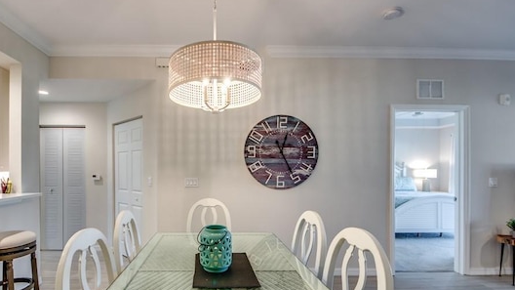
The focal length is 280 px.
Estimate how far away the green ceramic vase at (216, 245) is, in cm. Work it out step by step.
Opposite edges: (214, 224), (214, 273)
Actual size ≈ 23.9 cm
Size in the image = 273 - 224 = 49 px
Distance = focal length * actual size / size in the image = 280 * 23.9 / 49 = 136.6 cm
